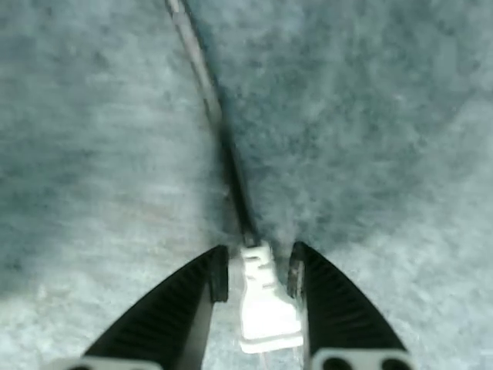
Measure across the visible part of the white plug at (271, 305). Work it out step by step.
Physical span ≈ 3.2 cm
Endpoints: (271, 250), (271, 350)
Apparent span = 350 − 250 = 100 px
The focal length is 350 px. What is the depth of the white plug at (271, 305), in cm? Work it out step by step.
Depth = focal length × physical span ÷ apparent span = 350 × 3.2 ÷ 100 = 11.2 cm
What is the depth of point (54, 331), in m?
0.124
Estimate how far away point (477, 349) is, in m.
0.153
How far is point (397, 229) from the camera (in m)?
0.121
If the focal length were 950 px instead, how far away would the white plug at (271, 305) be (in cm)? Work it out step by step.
Depth = focal length × physical span ÷ apparent span = 950 × 3.2 ÷ 100 = 30.4 cm
